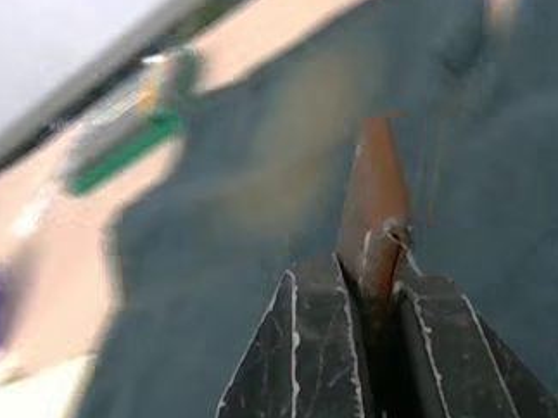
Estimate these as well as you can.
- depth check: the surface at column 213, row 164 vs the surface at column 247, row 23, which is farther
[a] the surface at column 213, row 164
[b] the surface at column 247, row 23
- [b] the surface at column 247, row 23
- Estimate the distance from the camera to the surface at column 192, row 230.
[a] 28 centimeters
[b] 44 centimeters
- [b] 44 centimeters
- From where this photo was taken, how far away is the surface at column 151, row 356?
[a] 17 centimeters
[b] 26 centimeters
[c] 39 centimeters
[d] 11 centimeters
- [c] 39 centimeters
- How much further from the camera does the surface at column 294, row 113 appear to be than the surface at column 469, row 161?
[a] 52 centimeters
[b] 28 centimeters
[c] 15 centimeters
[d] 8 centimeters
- [c] 15 centimeters
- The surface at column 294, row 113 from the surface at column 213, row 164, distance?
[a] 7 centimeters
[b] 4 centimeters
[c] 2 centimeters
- [a] 7 centimeters
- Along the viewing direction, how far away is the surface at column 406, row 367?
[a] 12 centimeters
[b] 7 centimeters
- [b] 7 centimeters
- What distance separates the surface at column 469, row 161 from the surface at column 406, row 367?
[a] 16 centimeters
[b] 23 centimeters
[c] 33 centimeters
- [b] 23 centimeters
